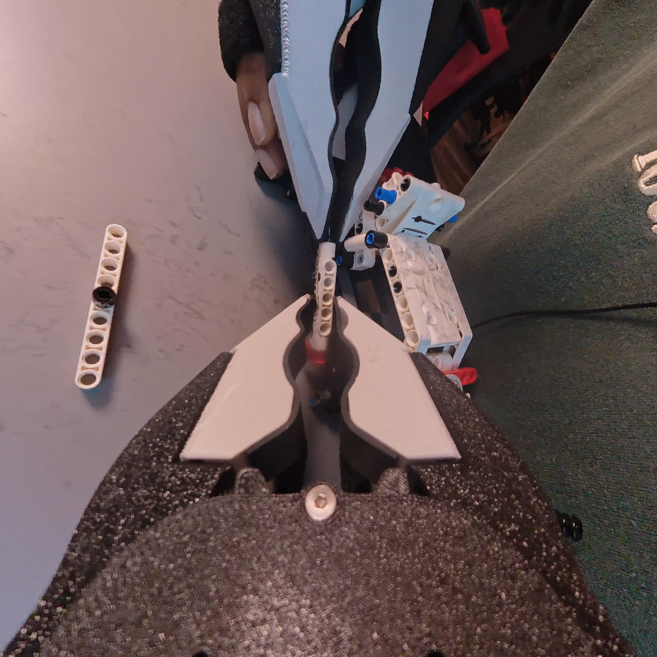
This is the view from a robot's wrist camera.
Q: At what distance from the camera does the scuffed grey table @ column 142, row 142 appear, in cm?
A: That's 14.5 cm.
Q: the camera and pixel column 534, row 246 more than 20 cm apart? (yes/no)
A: No.
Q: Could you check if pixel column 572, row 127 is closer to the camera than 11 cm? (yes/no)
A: No.
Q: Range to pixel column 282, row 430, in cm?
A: Around 6.9 cm.
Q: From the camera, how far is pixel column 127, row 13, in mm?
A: Roughly 153 mm.
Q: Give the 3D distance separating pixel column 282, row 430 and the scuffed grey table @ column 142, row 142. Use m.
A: I'd say 0.168 m.
